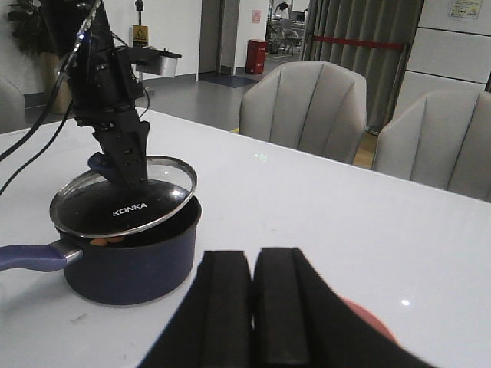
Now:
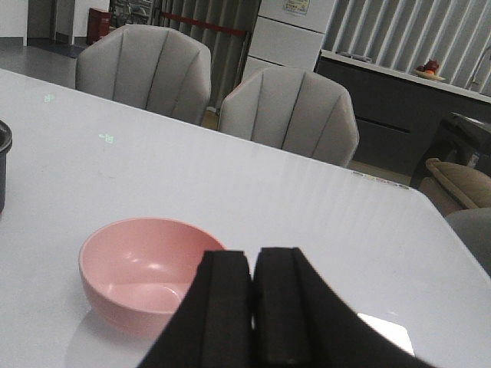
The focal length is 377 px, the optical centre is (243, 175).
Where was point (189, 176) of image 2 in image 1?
[347, 228]
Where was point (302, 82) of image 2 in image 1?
[476, 106]
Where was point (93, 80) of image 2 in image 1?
[253, 119]
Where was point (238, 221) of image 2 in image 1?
[402, 286]
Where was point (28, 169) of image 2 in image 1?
[207, 222]
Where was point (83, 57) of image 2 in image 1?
[246, 98]
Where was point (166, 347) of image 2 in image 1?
on the gripper
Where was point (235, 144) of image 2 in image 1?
[395, 187]
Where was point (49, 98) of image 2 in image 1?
[220, 146]
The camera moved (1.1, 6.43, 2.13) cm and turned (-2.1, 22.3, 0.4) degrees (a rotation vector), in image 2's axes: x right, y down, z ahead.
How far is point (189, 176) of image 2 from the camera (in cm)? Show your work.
Same point in image 1: (347, 228)
Lens distortion: small
With the camera's turn undone = (347, 228) rotated by (2.1, -22.3, -0.4) degrees = (198, 212)
Disparity in y = 212 - 176 = 36 px
Pixels from centre = 212 - 175 = 37 px
Depth = (focal length * move down - pixels from centre * move ahead) / disparity = (377 * 6.43 - 37 * 2.13) / 36 = (2424.11 - 78.81) / 36 = 2345.3 / 36 = 65.1 cm
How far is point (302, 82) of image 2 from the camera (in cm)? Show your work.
Same point in image 1: (476, 106)
Lens distortion: small
With the camera's turn undone = (476, 106) rotated by (2.1, -22.3, -0.4) degrees = (306, 101)
Disparity in y = 101 - 82 = 19 px
Pixels from centre = 101 - 175 = -74 px
Depth = (focal length * move down - pixels from centre * move ahead) / disparity = (377 * 6.43 - (-74) * 2.13) / 19 = (2424.11 - (-157.62)) / 19 = 2581.73 / 19 = 135.9 cm
